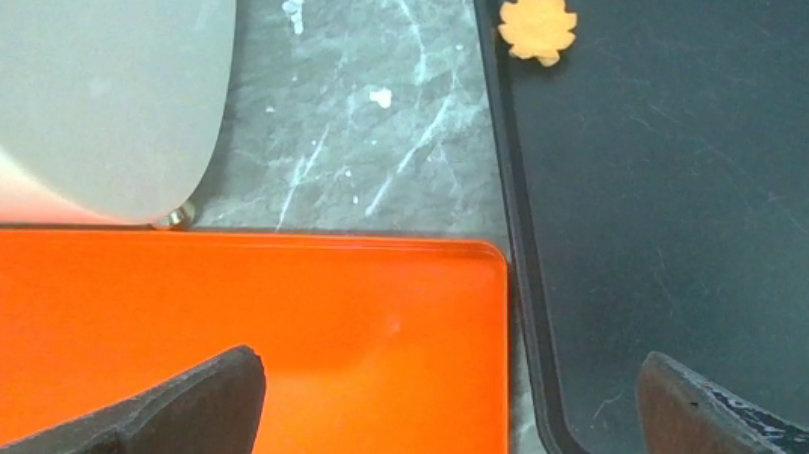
If the arm reached for the image centre instead of the orange cookie, which way would it need to shift to reach the orange cookie, right or left? right
Suppose the lens faces north horizontally: is the orange cookie more to the west or east of the image centre? east
